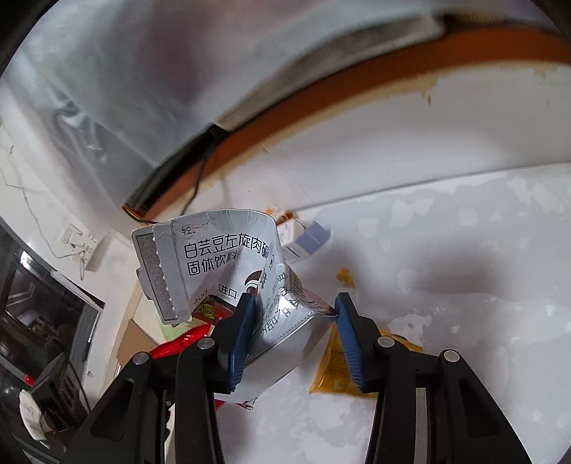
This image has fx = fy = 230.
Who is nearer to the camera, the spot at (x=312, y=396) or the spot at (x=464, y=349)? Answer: spot at (x=464, y=349)
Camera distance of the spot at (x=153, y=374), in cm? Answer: 5.9
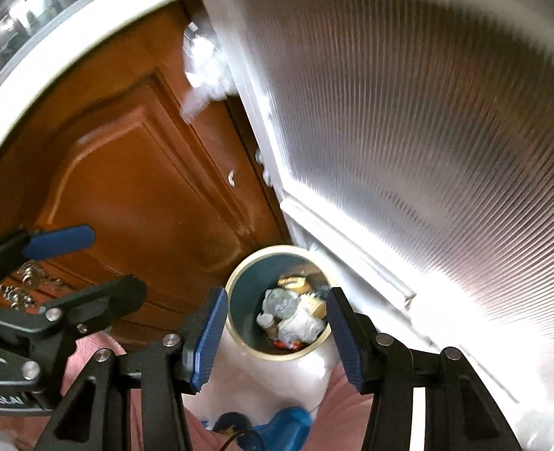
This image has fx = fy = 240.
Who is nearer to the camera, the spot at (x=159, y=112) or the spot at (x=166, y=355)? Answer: spot at (x=166, y=355)
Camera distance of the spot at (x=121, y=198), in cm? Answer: 28.1
